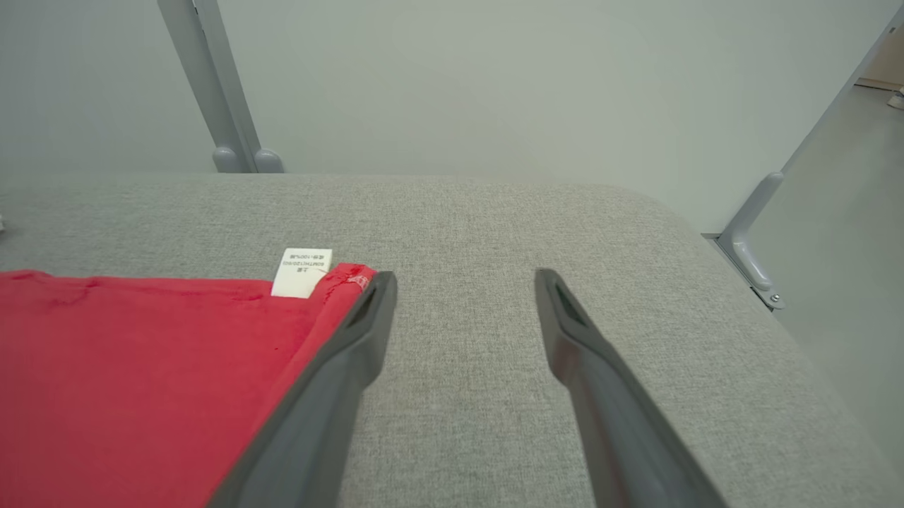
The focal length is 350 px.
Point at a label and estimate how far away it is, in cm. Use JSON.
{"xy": [302, 270], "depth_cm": 20.4}
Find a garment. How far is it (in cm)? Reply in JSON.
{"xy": [152, 364], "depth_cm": 15.6}
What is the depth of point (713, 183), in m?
0.689
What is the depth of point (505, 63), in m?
0.507
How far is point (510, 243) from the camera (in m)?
0.257
